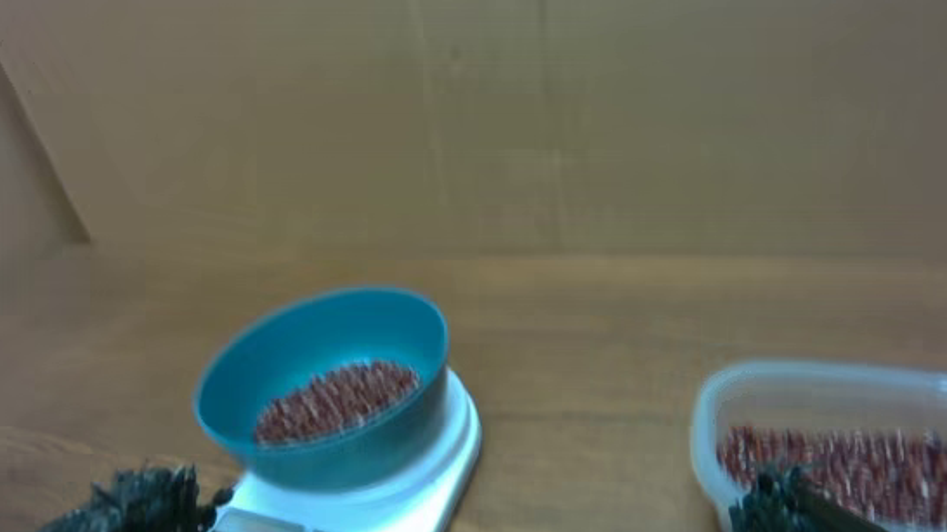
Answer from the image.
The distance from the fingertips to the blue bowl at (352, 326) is 36.7 centimetres.
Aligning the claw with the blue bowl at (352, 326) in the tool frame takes 9.8 centimetres left and 14.0 centimetres down.
